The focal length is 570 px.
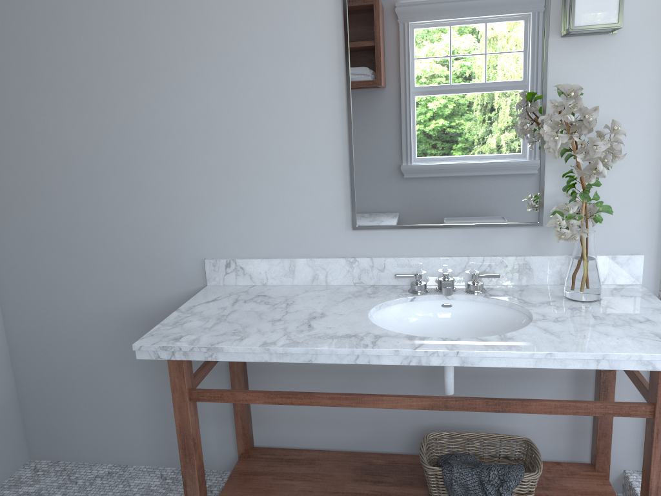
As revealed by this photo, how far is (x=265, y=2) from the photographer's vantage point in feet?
6.80

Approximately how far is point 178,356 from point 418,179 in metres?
1.04

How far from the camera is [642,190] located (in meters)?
2.01

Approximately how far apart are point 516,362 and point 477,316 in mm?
475

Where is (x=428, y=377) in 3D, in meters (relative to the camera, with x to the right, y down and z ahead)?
(0.39, 0.52, 2.31)

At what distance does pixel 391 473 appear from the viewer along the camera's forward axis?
2.22 meters

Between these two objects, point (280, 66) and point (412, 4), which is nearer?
point (412, 4)

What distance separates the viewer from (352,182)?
84.3 inches

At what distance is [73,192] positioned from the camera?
2377 millimetres

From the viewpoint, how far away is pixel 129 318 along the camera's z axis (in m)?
2.47

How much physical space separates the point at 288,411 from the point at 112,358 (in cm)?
82

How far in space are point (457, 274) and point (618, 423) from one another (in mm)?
861

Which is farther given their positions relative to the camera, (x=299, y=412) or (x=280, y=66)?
(x=299, y=412)

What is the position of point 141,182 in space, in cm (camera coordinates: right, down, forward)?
(-77, -27, 232)

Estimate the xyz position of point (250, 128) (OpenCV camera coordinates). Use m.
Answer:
(-0.31, -0.46, 2.19)

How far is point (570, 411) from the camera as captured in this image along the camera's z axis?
1623 millimetres

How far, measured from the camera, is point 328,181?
7.17 ft

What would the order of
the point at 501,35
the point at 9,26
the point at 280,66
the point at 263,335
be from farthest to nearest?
the point at 9,26 → the point at 280,66 → the point at 501,35 → the point at 263,335

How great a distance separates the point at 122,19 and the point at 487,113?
141 cm

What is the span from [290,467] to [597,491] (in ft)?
3.76

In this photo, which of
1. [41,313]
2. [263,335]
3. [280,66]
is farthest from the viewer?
[41,313]

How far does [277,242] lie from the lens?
2279 millimetres

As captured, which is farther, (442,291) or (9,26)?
(9,26)
